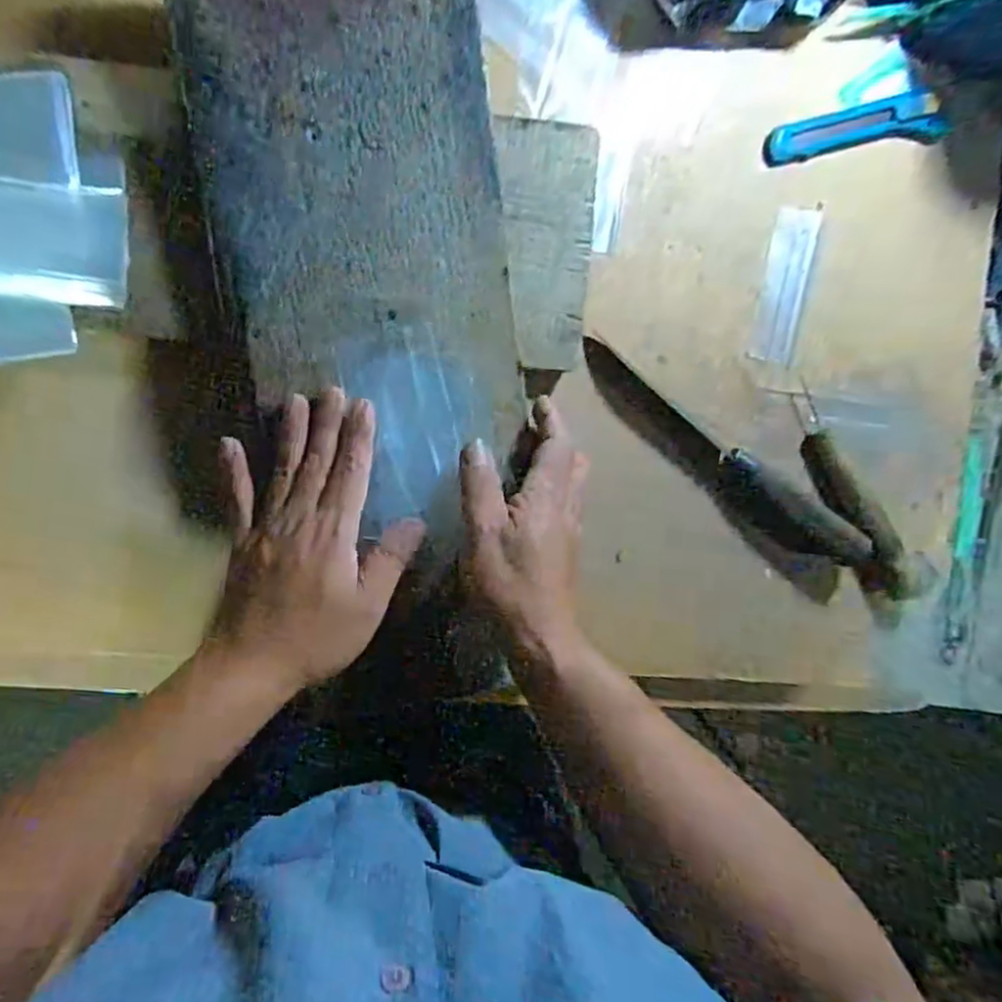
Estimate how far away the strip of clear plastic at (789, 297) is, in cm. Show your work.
Opposite edges: (801, 207), (769, 364)
Actual size across the view ~ 11.7 cm
Size in the image = sqrt((801 - 769)**2 + (364 - 207)**2) = 160 px
Focal length ~ 690 px
Depth = focal length * actual size / size in the image = 690 * 11.7 / 160 = 50.5 cm
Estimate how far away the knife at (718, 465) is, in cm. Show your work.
Opposite edges: (584, 355), (869, 561)
Actual size across the view ~ 25.5 cm
Size in the image = sqrt((869 - 584)**2 + (561 - 355)**2) = 352 px
Depth = focal length * actual size / size in the image = 690 * 25.5 / 352 = 50.0 cm
